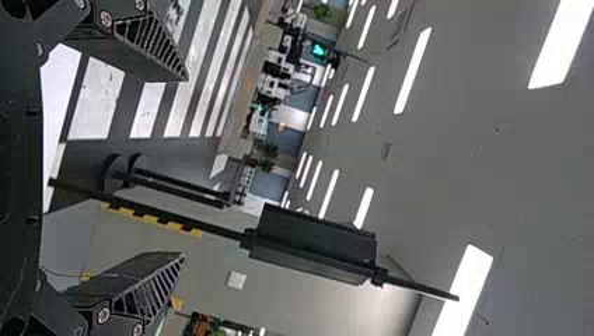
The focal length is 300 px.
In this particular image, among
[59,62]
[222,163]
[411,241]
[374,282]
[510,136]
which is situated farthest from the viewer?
[222,163]

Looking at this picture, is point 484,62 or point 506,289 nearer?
point 506,289

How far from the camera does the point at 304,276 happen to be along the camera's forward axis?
7.980ft

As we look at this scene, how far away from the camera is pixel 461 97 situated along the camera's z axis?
2.941 m

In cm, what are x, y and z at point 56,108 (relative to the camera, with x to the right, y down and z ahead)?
(-39.2, -9.5, 48.9)

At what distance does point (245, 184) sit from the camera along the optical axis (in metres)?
12.711

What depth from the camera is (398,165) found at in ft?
12.565

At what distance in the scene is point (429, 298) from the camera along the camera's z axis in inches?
96.22

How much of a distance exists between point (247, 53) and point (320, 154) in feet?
12.572

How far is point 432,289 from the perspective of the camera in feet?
5.683

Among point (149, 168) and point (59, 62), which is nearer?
point (59, 62)

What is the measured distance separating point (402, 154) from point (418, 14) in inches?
103.58

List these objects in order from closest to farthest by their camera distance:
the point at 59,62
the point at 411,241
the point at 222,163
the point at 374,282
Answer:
the point at 59,62 → the point at 374,282 → the point at 411,241 → the point at 222,163

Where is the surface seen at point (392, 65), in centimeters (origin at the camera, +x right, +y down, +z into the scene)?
(168.3, -179.8, 532.6)

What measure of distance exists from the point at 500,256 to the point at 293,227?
53.40 inches

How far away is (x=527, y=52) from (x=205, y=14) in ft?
9.596

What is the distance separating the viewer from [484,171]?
7.615ft

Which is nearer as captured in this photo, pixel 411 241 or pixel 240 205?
pixel 411 241

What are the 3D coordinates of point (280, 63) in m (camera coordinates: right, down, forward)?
(-0.488, -3.050, 8.933)

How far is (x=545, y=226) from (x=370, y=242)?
0.984m

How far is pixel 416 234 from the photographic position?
2.930m

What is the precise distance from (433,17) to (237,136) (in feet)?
14.672

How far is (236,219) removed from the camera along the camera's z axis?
2.762 metres
